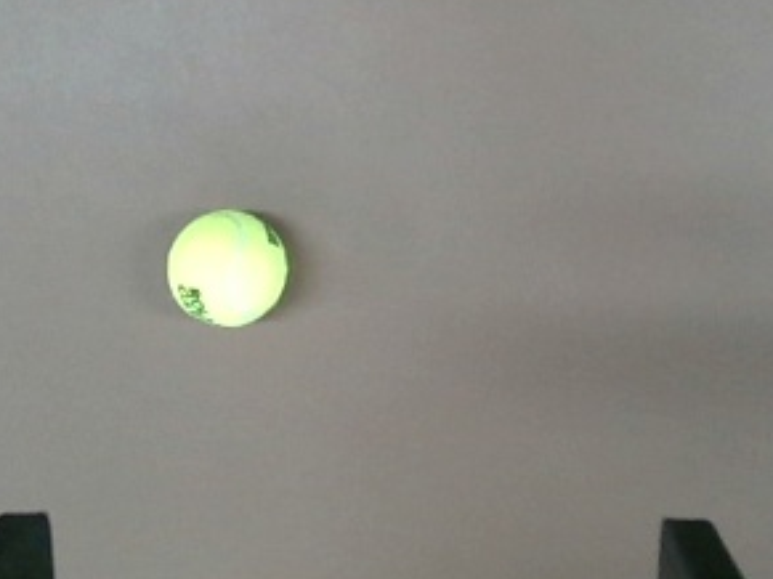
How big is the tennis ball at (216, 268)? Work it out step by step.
Real size ≈ 6.8 cm
Edge pixels: (168, 268), (288, 268)
Size in the image = 288 − 168 = 120 px
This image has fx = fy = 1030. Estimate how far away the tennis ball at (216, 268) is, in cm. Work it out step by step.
Distance from the camera = focal length × real size / size in the image = 1030 × 6.8 / 120 = 58.4 cm
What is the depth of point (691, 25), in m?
0.62
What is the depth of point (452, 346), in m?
0.64
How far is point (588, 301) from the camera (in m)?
0.64
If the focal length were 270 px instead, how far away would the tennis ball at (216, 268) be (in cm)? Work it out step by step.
Distance from the camera = focal length × real size / size in the image = 270 × 6.8 / 120 = 15.3 cm
